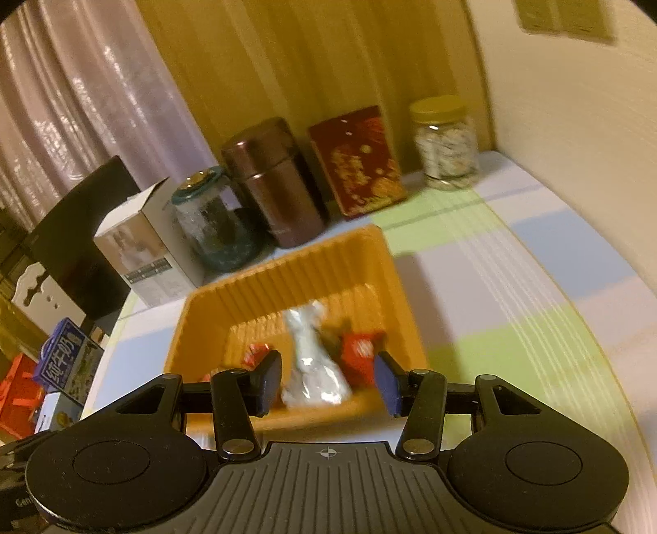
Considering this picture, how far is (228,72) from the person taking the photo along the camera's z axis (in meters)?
0.380

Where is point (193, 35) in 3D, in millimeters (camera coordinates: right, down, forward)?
(-213, -386, 325)

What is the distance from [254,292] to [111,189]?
2.176ft

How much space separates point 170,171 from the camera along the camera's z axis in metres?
1.234

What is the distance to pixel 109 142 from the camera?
107.5 cm

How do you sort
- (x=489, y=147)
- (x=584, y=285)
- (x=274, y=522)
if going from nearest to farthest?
(x=274, y=522)
(x=584, y=285)
(x=489, y=147)

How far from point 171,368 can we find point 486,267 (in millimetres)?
375

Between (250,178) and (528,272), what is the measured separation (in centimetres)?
38.5

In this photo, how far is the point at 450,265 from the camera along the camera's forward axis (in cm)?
34.6

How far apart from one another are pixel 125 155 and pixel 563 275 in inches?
65.30

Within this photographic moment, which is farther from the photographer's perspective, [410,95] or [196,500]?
[410,95]

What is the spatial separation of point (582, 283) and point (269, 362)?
13.00 inches

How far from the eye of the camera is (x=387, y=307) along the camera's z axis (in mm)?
297

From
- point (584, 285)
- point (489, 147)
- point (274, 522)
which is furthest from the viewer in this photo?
point (489, 147)

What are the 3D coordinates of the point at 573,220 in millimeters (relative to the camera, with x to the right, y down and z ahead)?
(329, -85, 311)

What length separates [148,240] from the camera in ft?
1.382

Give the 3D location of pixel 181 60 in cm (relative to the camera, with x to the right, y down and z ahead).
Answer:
(-23.6, -35.5, 35.0)

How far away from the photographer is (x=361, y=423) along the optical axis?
0.253m

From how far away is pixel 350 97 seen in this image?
0.431 metres

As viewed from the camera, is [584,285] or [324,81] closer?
[584,285]

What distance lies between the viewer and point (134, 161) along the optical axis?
1.196 m

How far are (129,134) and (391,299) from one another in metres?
1.494
